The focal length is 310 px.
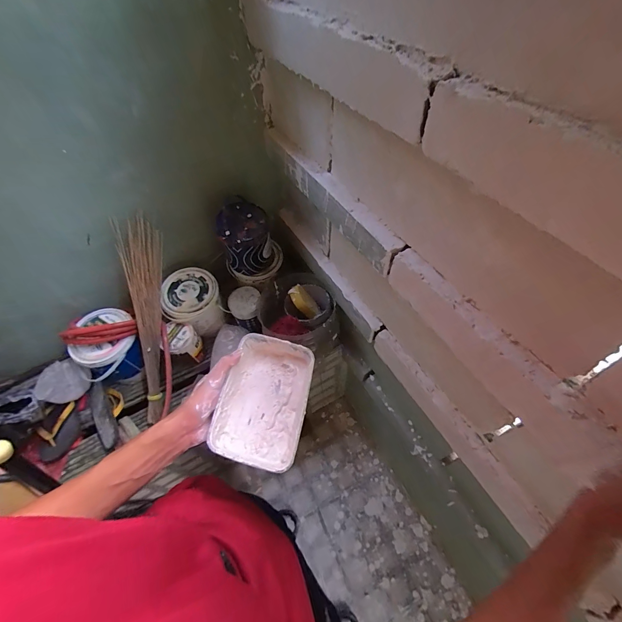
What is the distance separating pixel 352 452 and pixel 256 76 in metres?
1.36

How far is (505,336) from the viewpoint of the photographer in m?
0.47

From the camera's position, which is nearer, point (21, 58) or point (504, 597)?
point (504, 597)

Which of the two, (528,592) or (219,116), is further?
(219,116)

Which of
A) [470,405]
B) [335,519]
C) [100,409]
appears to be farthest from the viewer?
[335,519]

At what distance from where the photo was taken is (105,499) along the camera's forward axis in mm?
367

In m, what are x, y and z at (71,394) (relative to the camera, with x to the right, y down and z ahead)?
(-0.703, 0.246, 0.944)

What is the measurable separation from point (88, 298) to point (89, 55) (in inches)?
23.94

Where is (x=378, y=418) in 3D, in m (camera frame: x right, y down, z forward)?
(0.296, 0.472, 1.388)

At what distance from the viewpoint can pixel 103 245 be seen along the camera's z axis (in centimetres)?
86.8

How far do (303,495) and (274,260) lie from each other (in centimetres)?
95.1

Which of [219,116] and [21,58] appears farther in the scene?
[219,116]

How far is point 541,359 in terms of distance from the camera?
1.461ft

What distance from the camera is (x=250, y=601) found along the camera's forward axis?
1.108 feet

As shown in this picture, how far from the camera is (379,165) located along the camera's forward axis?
0.56 metres

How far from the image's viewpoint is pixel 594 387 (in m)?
0.39

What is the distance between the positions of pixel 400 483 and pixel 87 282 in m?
1.32

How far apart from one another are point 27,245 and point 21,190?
0.15 meters

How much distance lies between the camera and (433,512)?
1206 millimetres

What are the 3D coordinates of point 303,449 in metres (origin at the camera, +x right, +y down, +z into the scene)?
(-0.033, 0.600, 1.385)

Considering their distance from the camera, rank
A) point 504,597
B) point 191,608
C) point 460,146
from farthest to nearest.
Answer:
point 460,146
point 504,597
point 191,608

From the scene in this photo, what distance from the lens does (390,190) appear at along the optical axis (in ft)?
1.86

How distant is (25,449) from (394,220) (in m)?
1.10
